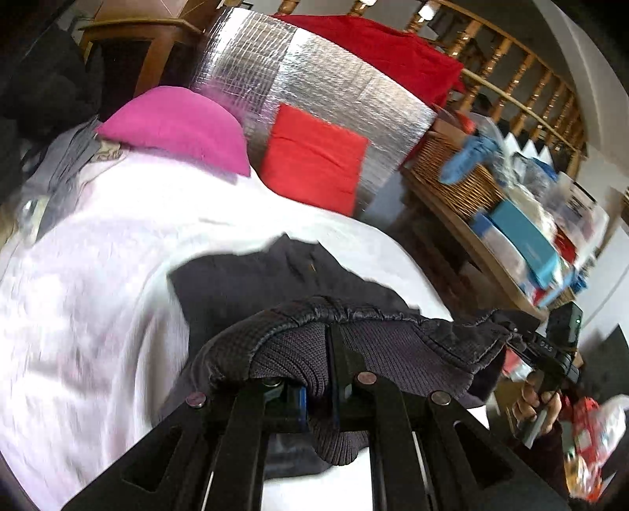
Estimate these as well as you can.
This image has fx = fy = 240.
checking depth order, pixel (221,102) or pixel (214,159) nearer the camera? Tell me briefly.
Pixel (214,159) is the nearer one.
From where this photo was taken, how far away is the wicker basket? Tell me briefly.
Its depth is about 0.711 metres.
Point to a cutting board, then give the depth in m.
I don't see a cutting board.
Depth-wise, which is further back, pixel (162,284) or pixel (457,156)? Tell me briefly.
Pixel (457,156), it's more distant.
Does this frame include the red cushion?
Yes.
Report the depth value at the pink cushion. Tell me briefly.
Its depth is about 0.414 metres.
